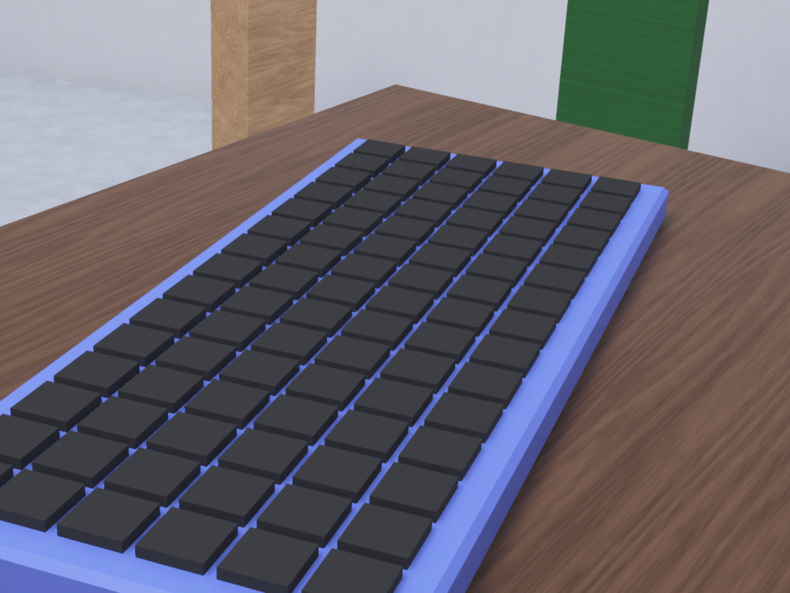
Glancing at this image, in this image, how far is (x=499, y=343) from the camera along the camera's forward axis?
0.377 metres

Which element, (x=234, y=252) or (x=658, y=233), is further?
(x=658, y=233)

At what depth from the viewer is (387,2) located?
3610 millimetres

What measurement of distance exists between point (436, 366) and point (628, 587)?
8.6 centimetres

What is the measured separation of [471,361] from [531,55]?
128.61 inches

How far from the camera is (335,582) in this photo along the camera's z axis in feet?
0.894

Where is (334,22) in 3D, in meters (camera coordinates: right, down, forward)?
(-0.166, -0.749, 3.675)

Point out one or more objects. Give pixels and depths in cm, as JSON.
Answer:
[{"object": "keyboard", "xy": [324, 385], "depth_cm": 34.9}]

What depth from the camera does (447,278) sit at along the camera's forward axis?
417 mm

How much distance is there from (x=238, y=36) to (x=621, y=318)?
2164 millimetres

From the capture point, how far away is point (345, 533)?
0.946 feet

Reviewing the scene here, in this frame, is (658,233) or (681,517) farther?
(658,233)

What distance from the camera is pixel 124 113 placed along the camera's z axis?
370.9cm

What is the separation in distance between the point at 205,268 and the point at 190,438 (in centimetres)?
10.3

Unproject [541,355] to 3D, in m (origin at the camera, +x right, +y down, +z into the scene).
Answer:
(0.041, 0.017, 0.378)

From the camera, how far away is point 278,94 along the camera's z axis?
103.28 inches

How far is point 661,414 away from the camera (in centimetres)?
37.9
